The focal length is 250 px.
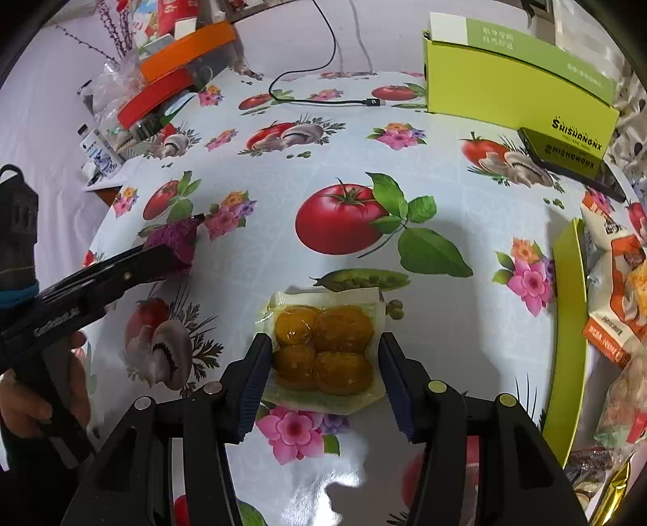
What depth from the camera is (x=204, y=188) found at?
9.49 inches

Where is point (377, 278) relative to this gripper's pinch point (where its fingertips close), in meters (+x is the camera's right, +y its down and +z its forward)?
(0.032, -0.034, 0.018)

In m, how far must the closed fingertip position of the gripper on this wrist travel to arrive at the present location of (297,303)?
0.026

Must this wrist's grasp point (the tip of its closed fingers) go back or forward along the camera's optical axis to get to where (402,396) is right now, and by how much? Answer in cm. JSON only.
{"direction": "back", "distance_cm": 5.5}

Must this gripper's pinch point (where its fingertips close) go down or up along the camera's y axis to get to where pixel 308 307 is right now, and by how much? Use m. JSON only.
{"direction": "up", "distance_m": 0.020}

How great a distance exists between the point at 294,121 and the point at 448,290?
0.895 ft

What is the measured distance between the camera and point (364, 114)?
0.809 feet

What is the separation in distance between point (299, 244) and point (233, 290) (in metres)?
0.057

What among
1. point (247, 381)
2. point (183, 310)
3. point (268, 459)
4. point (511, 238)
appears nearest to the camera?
point (247, 381)

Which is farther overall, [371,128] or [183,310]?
[371,128]

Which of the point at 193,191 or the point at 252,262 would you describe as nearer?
the point at 252,262

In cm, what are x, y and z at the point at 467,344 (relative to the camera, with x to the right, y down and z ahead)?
(7.9, 3.8, 11.5)

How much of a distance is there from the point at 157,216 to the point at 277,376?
252 mm

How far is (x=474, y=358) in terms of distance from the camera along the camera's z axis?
0.111 meters

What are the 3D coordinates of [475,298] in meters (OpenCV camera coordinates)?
(0.089, 0.014, 0.126)

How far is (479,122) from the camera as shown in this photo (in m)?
0.208

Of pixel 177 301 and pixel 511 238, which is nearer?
pixel 511 238

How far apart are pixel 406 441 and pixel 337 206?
0.528ft

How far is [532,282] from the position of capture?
0.389 ft

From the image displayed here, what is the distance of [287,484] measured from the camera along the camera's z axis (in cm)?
9.9

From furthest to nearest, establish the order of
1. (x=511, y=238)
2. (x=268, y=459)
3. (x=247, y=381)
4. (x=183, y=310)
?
(x=183, y=310) > (x=511, y=238) > (x=268, y=459) > (x=247, y=381)

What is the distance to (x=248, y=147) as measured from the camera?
0.857ft

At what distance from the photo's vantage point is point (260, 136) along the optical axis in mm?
271

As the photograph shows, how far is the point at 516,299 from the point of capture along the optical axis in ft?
0.386

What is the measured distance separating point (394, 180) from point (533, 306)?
0.456 feet

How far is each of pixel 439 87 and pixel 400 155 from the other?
0.121 meters

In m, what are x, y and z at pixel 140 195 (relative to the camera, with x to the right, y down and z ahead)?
(-0.281, -0.123, 0.292)
